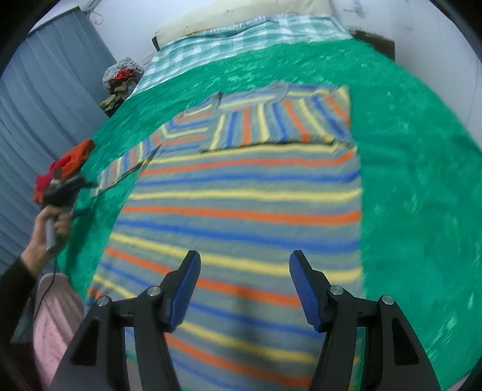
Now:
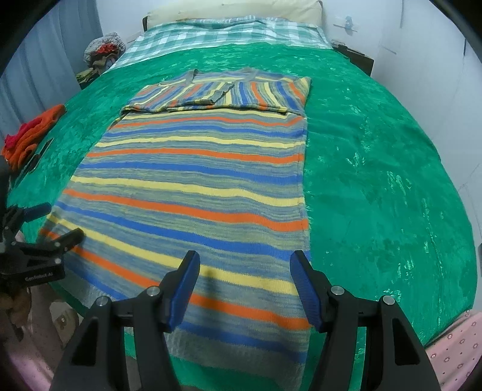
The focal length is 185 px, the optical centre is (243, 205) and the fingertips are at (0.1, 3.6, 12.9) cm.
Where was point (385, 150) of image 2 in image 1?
[440, 177]
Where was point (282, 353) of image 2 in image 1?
out of view
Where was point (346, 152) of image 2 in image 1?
[402, 191]
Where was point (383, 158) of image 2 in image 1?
[441, 194]
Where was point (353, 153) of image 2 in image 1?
[410, 193]
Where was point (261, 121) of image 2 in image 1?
[306, 160]
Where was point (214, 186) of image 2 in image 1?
[267, 261]
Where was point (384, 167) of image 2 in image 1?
[442, 208]
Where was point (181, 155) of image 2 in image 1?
[223, 219]
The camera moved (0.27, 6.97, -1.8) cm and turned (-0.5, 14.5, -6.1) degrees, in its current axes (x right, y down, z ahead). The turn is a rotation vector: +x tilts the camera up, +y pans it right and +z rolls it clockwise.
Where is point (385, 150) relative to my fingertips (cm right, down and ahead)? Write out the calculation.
Same point in image 1: (440, 177)
Lens distortion: too large to triangulate
Depth ~ 20.0 cm
Right of the camera ~ 20.6 cm
Down from the camera ~ -8.0 cm
From the fingertips = (right, down, depth) - fingertips = (20.6, -8.0, 20.0) - (0.1, 3.6, 12.9) = (20.5, -11.6, 7.1) cm
Is that point where the fingertips would close? no
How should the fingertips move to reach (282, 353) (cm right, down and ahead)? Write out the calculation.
Same point in image 1: out of view, so can't triangulate
Depth ~ 10.3 cm
Right of the camera ~ 2.9 cm
Down from the camera ~ 11.0 cm
From the fingertips = (right, down, depth) - fingertips = (2.9, 11.0, 10.3) - (0.1, 3.6, 12.9) = (2.8, 7.4, -2.6) cm
Is that point where the fingertips would close? no
